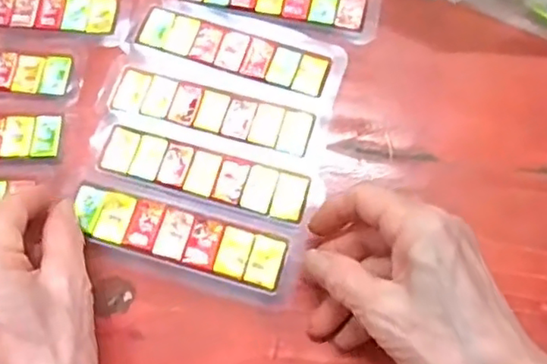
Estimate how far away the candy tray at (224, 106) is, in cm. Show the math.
Endpoints: (115, 86), (310, 136)
Actual size ≈ 12.1 cm
Size in the image = sqrt((310 - 115)^2 + (136 - 86)^2) = 201 px
Focal length ≈ 600 px
Depth = focal length * actual size / size in the image = 600 * 12.1 / 201 = 36.1 cm
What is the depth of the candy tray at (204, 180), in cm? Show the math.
Endpoints: (104, 143), (308, 201)
Actual size ≈ 12.1 cm
Size in the image = sqrt((308 - 104)^2 + (201 - 143)^2) = 212 px
Depth = focal length * actual size / size in the image = 600 * 12.1 / 212 = 34.2 cm
